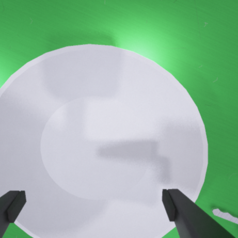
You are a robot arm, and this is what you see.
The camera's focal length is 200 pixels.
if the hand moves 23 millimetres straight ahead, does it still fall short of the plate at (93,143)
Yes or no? Yes.
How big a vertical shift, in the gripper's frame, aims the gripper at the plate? 9 millimetres up.
